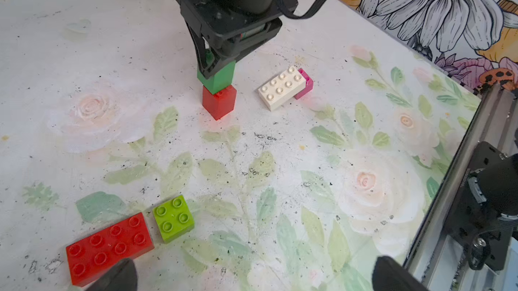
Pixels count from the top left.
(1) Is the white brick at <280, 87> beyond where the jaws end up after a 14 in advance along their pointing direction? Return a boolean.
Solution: false
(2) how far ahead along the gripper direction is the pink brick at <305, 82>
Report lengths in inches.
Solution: 11.2 in
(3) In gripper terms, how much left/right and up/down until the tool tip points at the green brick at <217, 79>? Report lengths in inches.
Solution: left: 1.9 in, up: 0.5 in
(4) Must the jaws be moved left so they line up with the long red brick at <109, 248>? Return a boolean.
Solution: true
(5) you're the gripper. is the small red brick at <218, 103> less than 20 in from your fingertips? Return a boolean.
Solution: true
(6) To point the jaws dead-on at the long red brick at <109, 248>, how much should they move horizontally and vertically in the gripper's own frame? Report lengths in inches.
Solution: left: 5.1 in, down: 3.6 in
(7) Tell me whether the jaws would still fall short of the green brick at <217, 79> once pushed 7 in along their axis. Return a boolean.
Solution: true
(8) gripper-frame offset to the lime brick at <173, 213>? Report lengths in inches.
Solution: left: 3.2 in, down: 3.3 in, forward: 4.6 in
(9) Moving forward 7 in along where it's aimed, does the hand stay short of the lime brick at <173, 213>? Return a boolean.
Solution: false
